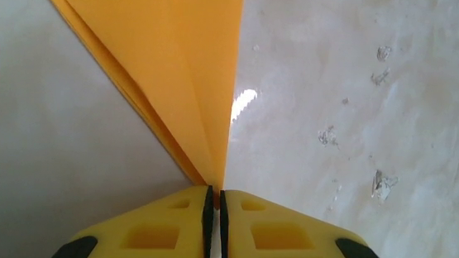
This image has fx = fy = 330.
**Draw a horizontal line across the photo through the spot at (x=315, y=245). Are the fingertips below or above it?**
above

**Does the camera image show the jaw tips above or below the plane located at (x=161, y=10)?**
below

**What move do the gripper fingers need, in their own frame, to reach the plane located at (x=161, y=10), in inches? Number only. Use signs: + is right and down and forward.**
(-0.6, -2.0, 0.7)

